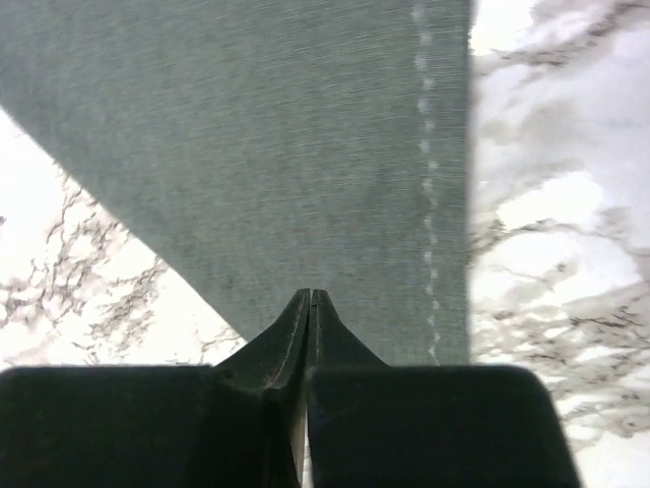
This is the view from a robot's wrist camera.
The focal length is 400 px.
Query: Which one is closer up, the spot at pixel (x=558, y=71) or the napkin located at (x=254, y=122)?
A. the napkin located at (x=254, y=122)
B. the spot at pixel (x=558, y=71)
Result: B
Query: Seen from the camera, which is farther off, the spot at pixel (x=490, y=174) or the spot at pixel (x=34, y=167)?
A. the spot at pixel (x=490, y=174)
B. the spot at pixel (x=34, y=167)
Result: B
Query: Which is more close to camera, the spot at pixel (x=186, y=207) or the spot at pixel (x=471, y=247)?
A. the spot at pixel (x=186, y=207)
B. the spot at pixel (x=471, y=247)
Result: B
Query: If you stretched a string from the spot at pixel (x=349, y=26) straight to the spot at pixel (x=558, y=71), how long would it be?
A. 4.2 inches
B. 7.7 inches
Result: A
Query: If I drew a straight line from the spot at pixel (x=34, y=167) to the spot at pixel (x=490, y=174), how long would it be?
A. 13.7 inches
B. 22.3 inches
Result: A
Query: How far off is the spot at pixel (x=349, y=26) from whoever took this picture?
A. 4.3 inches
B. 8.3 inches
Result: B
Query: Depth to the spot at pixel (x=222, y=193), please.
A. 10.8 inches
B. 6.3 inches
Result: A
